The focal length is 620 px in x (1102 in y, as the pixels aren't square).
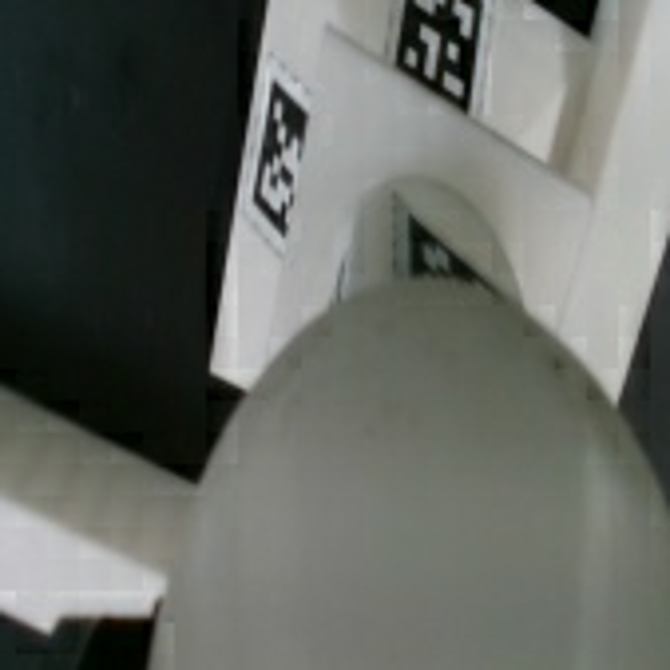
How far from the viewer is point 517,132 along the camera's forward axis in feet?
0.517

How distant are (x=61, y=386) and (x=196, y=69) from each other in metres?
0.070

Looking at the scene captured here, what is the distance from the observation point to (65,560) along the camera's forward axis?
6.84 inches

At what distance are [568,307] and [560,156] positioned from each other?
2.5 centimetres

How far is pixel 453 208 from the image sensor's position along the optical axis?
0.368ft

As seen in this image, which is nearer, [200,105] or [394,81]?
[394,81]

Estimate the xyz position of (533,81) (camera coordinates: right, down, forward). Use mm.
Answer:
(51, -37, 159)

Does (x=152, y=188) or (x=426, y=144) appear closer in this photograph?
(x=426, y=144)

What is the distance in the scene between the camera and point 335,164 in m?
0.117

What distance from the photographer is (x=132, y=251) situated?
0.614 feet

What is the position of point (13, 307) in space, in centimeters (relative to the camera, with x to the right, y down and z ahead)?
(-9.5, -0.5, 19.2)

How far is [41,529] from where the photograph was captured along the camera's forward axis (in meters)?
0.172

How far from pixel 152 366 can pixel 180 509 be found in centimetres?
2.9

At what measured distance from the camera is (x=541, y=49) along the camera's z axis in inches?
6.28

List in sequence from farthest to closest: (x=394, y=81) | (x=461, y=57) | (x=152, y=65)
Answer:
(x=152, y=65), (x=461, y=57), (x=394, y=81)

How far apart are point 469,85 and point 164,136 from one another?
86 millimetres

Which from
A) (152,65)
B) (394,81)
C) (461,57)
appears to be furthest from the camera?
(152,65)

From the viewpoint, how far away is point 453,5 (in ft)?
0.516

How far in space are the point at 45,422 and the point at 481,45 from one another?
0.439 feet

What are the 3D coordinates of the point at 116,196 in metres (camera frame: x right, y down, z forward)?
(-0.062, -0.022, 0.184)

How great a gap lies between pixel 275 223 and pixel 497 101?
0.060 metres

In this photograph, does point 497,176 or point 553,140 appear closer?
point 497,176

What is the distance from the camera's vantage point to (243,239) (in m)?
0.176
